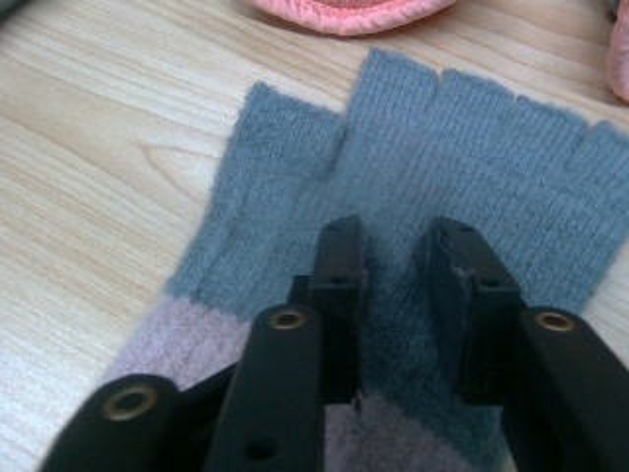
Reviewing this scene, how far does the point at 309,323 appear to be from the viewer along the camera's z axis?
0.07m

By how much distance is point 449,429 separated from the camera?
0.261 feet

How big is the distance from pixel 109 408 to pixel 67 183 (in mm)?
96

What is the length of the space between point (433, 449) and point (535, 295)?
41 millimetres

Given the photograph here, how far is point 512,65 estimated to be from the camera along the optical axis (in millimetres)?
144

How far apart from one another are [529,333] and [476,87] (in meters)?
0.08

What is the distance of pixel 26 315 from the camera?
0.12 meters

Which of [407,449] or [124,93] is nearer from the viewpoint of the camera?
[407,449]

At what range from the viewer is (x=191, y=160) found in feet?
0.44

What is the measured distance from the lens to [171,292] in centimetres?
11.7

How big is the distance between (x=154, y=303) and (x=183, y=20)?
0.340 feet

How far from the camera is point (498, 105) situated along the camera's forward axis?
0.12 m

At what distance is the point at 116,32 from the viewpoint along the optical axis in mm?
156

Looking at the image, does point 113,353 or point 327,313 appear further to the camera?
point 113,353

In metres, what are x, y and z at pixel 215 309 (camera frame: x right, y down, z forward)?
(-0.022, 0.016, 0.098)

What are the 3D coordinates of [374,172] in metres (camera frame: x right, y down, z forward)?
(0.016, -0.016, 0.109)
